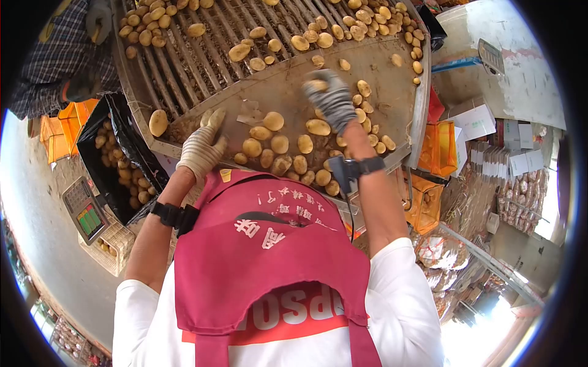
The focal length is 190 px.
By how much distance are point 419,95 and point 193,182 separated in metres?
0.721

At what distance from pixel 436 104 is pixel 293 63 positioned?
87.4cm

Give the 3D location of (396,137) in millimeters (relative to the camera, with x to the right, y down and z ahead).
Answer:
(362, -144, 528)

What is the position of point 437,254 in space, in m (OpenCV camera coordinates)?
(1.160, 0.559, 1.005)

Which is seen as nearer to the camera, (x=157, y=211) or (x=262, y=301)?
(x=262, y=301)

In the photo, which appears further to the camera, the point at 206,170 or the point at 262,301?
the point at 206,170

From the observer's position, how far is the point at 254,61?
35.6 centimetres

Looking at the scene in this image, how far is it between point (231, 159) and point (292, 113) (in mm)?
187

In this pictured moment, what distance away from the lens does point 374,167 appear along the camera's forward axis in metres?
0.305

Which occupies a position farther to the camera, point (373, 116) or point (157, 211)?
point (373, 116)

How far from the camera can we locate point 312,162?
48.6 cm

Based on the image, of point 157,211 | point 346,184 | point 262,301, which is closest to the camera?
point 262,301

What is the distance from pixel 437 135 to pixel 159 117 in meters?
1.112

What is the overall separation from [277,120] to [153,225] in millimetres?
331

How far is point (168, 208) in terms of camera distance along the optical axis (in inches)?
10.67

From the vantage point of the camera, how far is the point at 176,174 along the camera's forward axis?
0.301 m

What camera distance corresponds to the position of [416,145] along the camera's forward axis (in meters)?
0.506

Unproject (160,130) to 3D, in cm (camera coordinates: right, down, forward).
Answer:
(-27.2, -11.2, 32.9)

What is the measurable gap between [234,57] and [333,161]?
0.321 meters

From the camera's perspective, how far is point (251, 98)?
0.404m

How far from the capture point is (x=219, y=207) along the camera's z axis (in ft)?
0.969

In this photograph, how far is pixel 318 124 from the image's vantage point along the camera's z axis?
0.430 metres

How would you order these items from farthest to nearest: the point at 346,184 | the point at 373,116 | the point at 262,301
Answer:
1. the point at 373,116
2. the point at 346,184
3. the point at 262,301
